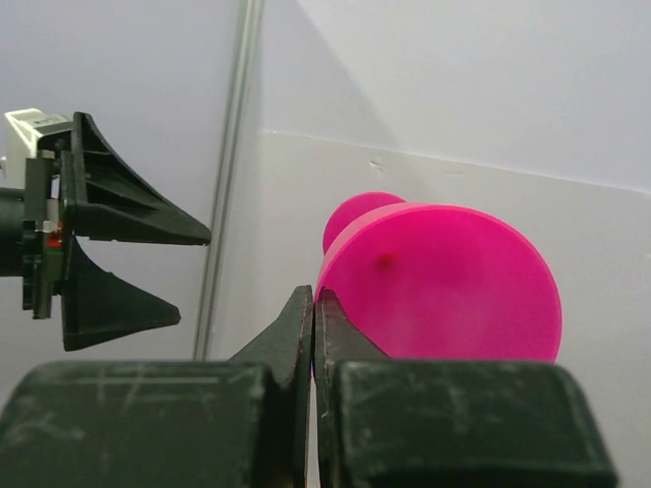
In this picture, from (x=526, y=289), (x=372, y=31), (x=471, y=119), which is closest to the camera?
(x=526, y=289)

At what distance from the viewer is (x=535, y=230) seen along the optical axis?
43.5 centimetres

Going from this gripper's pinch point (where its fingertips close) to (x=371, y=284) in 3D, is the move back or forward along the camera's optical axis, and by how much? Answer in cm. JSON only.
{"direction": "forward", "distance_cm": 2.4}

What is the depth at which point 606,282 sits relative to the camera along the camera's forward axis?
389mm

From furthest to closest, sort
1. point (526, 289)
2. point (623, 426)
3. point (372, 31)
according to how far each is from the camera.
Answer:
point (372, 31), point (623, 426), point (526, 289)

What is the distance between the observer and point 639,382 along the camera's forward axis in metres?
0.371

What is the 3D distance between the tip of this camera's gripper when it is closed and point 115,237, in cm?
13.9

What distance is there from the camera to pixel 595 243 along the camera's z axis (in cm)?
39.5

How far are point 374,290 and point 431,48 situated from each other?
0.465 metres

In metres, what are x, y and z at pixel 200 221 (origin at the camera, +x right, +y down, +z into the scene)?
(-0.250, -0.058, 0.837)

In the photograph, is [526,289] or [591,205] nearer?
[526,289]

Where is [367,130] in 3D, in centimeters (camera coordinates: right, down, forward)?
(7.1, -17.7, 59.7)

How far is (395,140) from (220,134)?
411mm

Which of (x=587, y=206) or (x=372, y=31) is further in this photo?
(x=372, y=31)

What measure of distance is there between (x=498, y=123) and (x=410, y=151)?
0.394ft

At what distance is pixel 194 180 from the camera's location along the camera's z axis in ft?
2.645

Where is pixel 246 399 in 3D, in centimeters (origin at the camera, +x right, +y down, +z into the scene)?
(-0.7, 1.4, 3.6)

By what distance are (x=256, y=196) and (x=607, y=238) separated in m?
0.574

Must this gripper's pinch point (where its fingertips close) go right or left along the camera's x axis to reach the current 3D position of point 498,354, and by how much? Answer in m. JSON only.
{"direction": "right", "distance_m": 0.069}

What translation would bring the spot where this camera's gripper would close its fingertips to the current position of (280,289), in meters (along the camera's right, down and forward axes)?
(-0.071, 0.057, 0.588)

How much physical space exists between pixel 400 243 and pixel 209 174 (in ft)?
2.378

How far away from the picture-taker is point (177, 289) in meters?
0.838

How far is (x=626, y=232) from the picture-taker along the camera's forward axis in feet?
1.239

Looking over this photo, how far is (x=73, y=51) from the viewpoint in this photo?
62.6cm

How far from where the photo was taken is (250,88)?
0.798 metres

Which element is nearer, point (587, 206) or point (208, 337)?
point (587, 206)

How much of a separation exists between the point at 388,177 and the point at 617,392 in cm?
36.2
